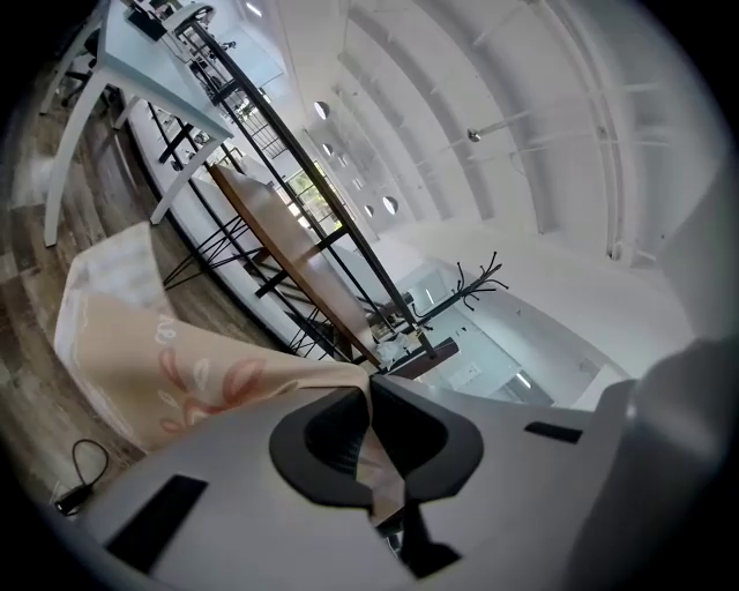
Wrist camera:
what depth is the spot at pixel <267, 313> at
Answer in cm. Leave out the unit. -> 130
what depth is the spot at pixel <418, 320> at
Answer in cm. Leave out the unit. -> 121
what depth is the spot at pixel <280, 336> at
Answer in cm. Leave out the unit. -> 130
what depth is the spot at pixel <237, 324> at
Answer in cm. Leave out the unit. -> 106
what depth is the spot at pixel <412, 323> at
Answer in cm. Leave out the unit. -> 117
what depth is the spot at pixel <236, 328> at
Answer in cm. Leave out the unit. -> 103
